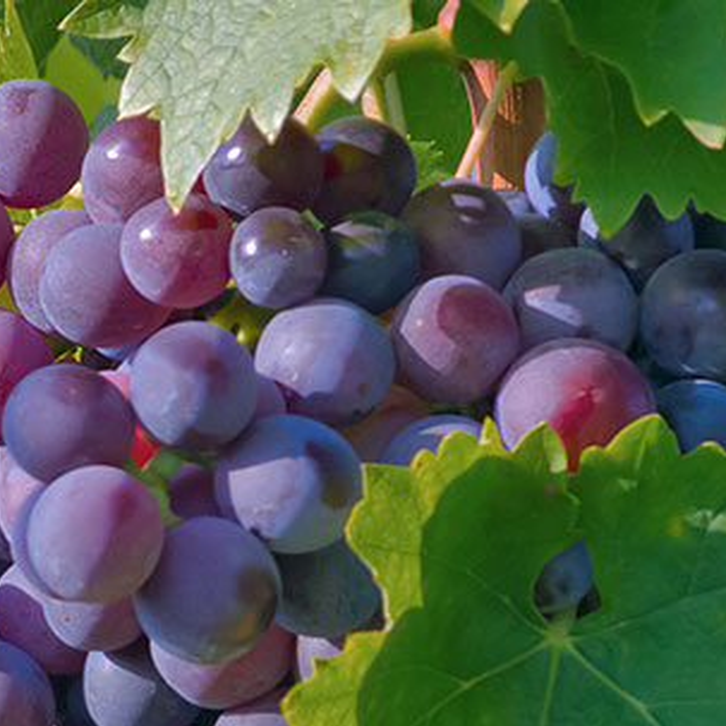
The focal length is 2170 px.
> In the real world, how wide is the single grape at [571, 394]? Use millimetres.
I'd estimate 18 millimeters.
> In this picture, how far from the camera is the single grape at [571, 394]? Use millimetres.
About 250 millimeters.
